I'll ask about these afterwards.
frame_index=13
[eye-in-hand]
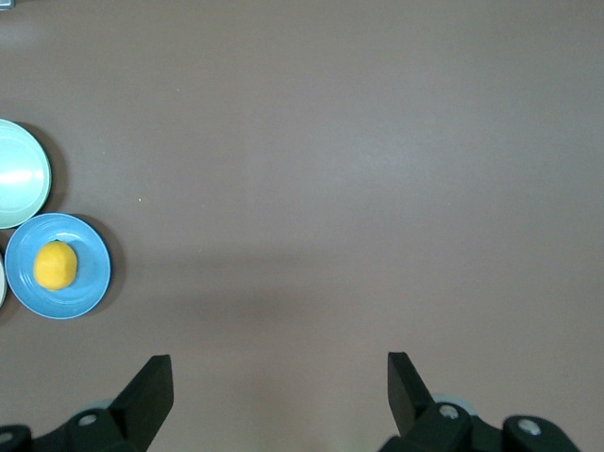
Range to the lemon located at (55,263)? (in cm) 62.9
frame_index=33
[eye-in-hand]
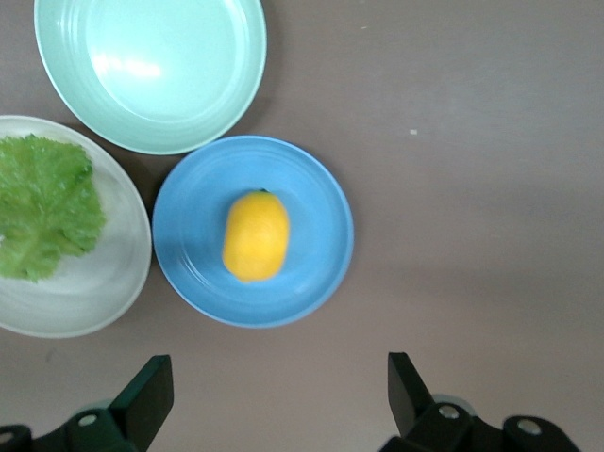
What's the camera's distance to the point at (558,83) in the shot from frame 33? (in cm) 34.5
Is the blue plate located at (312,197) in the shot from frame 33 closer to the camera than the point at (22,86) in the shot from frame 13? Yes
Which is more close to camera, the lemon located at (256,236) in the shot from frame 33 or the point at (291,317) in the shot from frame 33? lemon located at (256,236) in the shot from frame 33
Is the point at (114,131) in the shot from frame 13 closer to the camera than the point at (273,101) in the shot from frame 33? No
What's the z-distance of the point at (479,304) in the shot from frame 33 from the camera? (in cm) 40.7
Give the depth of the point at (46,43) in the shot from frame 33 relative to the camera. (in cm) 31.0
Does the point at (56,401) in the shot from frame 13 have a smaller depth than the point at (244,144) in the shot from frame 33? No
